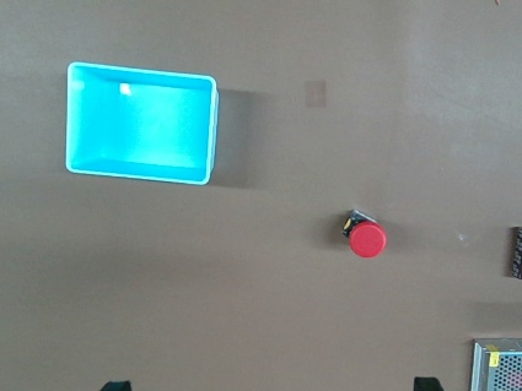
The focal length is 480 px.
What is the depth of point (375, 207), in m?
0.568
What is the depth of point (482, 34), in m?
0.540
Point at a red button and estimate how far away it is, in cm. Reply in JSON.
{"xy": [369, 237], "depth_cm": 50.0}
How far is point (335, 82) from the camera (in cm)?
54.2
